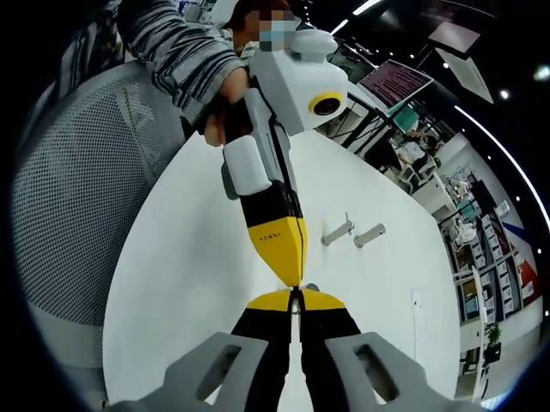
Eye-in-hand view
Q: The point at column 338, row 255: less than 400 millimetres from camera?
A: Yes
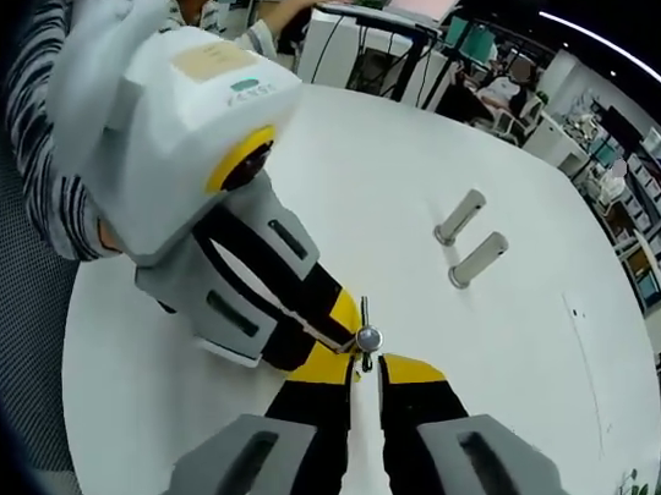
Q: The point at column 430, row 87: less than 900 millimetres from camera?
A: No
